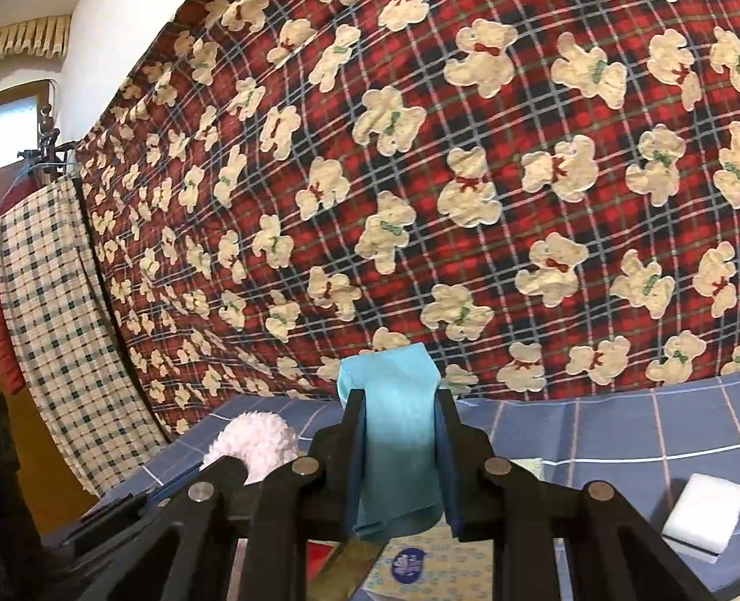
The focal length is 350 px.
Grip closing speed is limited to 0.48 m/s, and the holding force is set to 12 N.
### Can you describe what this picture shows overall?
A dark two-fingered gripper holds a piece of teal cloth above a surface covered in blue checked fabric. A few items rest on the surface, including something fluffy and pale pink, a white block-like object and a patterned packet. Behind them hangs a red plaid fabric printed with teddy bears, with a lighter checked cloth off to the left.

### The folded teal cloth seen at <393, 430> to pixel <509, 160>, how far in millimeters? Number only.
259

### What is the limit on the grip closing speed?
The grip closing speed is limited to 0.48 m/s.

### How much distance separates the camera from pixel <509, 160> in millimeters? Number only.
267

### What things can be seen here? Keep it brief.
Teal cloth, gripper, fluffy pink item, white block, patterned packet, plaid fabrics

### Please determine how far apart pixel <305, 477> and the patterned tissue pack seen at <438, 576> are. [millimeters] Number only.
152

